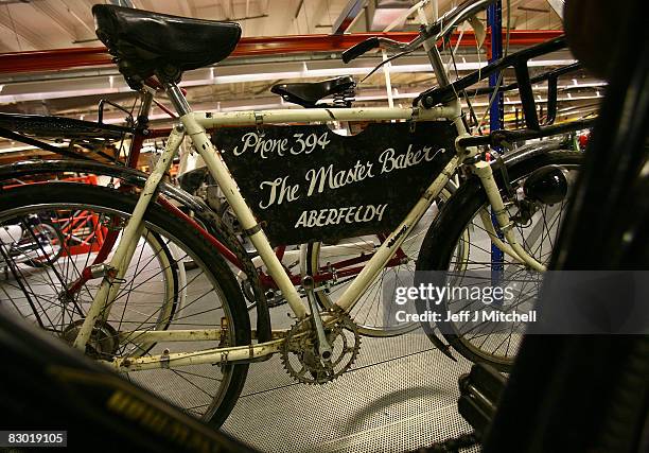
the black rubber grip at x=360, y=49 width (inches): 1.0
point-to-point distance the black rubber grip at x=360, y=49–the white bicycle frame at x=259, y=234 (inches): 19.9
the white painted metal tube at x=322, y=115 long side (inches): 21.5
